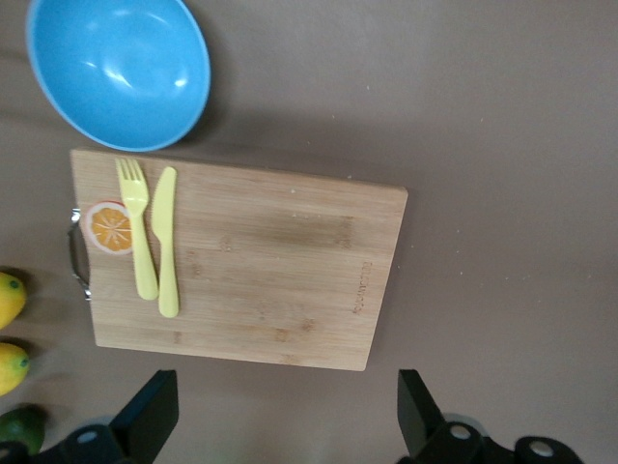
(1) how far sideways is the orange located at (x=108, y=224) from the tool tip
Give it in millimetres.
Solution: 197 mm left or so.
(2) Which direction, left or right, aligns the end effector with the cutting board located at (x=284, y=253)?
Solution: Left!
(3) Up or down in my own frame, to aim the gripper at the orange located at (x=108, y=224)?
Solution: In the tool frame, pointing straight at the orange located at (x=108, y=224) requires the gripper to move up.
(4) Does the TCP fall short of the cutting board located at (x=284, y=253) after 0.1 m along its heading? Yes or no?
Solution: Yes.
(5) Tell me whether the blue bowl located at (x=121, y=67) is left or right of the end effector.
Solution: Pretty sure it's left.
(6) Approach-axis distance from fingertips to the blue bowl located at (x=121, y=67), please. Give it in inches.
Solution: Roughly 6.9 in ahead of the tips.
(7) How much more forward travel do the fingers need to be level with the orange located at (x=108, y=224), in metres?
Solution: It's 0.219 m.
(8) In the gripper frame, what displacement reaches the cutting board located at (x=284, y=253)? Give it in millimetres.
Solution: The gripper should go 20 mm left, 23 mm up and 239 mm forward.
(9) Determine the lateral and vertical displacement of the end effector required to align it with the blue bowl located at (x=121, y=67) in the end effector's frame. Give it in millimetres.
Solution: To line the gripper up with the blue bowl located at (x=121, y=67) in its own frame, it should move 156 mm left and 195 mm up.
